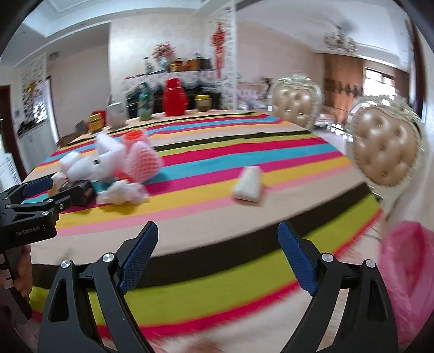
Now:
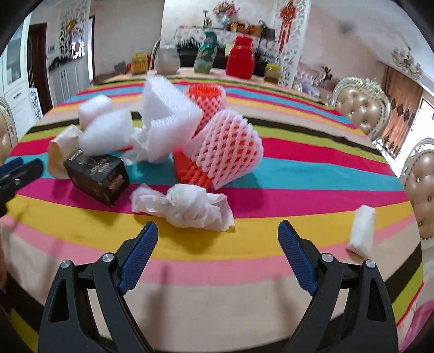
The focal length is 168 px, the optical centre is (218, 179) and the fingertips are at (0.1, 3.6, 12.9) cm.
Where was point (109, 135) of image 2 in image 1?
[81, 171]
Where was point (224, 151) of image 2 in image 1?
[137, 166]
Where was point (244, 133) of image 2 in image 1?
[145, 154]
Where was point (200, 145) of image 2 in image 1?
[127, 166]
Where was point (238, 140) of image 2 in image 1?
[143, 159]
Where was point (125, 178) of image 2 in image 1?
[93, 190]
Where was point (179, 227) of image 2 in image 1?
[118, 204]
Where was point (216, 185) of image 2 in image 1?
[137, 182]
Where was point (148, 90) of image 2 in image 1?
[98, 143]
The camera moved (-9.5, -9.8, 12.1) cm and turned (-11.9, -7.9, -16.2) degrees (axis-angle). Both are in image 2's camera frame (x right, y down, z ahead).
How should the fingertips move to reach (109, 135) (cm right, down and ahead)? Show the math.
Match in image 1: (81, 171)
Lens distortion: too large to triangulate
Depth ≈ 14.3 cm
Right of the camera ≈ -11.3 cm
Down from the camera ≈ -4.6 cm
Offset = (right, down, depth) − fingertips = (-11.3, -4.6, 14.3) − (0.1, 3.6, 12.9) = (-11.4, -8.2, 1.4) cm
Is that point where the fingertips would close? no
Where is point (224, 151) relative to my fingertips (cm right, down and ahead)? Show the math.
Match in image 1: (137, 166)
Lens distortion: too large to triangulate
Depth ≈ 16.3 cm
Right of the camera = (x − centre x) × depth / focal length = (224 − 218) × 16.3 / 168 = 0.6 cm
Down from the camera = (y − centre y) × depth / focal length = (151 − 179) × 16.3 / 168 = -2.7 cm
Offset = (right, down, depth) − fingertips = (0.6, -2.7, 16.3) − (0.1, 3.6, 12.9) = (0.5, -6.3, 3.4) cm
Is that point where the fingertips would close? no
